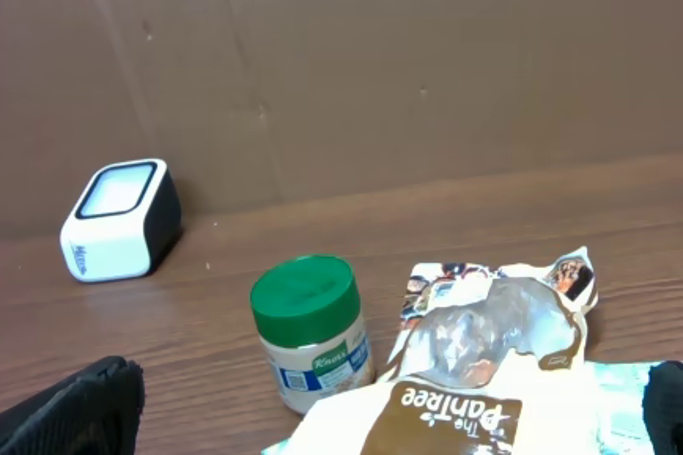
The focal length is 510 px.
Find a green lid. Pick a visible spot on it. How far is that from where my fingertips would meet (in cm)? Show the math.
Where the fingertips would meet: pixel (403, 384), depth ≈ 9.5 cm
Green lid: pixel (306, 299), depth ≈ 29.8 cm
Ahead = object depth - fingertip depth = 29.8 - 9.5 = 20.3 cm
Right of the fingertips ≈ -5.7 cm
Down from the fingertips ≈ 2.5 cm
Distance = √(ahead² + right² + down²) = √(20.3² + (-5.7)² + 2.5²) = 21.2 cm
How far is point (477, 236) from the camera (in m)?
0.504
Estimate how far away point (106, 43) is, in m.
0.577
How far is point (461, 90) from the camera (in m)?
0.597
